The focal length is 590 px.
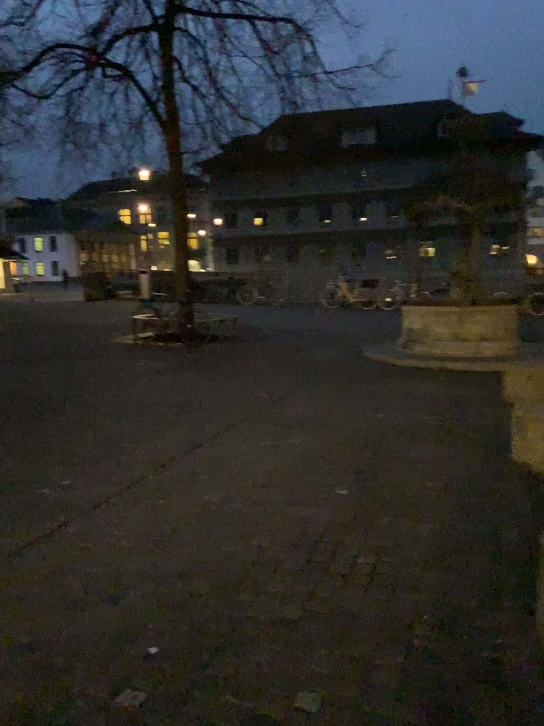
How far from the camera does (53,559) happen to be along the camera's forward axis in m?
2.75

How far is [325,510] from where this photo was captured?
132 inches

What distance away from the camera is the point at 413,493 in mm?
3588

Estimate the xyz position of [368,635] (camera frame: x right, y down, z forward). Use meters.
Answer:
(0.36, 1.03, 2.18)

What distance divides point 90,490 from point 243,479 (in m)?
0.95

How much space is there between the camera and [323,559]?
2771mm

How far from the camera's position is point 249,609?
2.34 metres

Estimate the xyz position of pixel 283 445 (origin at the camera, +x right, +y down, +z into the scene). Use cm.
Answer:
(10, 70, 462)

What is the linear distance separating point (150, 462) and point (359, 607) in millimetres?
2185

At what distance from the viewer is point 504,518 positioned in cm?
322

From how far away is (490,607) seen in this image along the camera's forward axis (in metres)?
2.36

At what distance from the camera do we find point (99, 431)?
4.90m

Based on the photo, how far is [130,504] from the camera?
3.40 m

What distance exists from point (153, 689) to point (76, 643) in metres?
0.39

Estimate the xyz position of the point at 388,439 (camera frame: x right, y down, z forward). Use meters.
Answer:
(0.93, 0.67, 4.72)

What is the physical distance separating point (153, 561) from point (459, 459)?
2.41 meters

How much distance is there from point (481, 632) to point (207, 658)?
1.01m
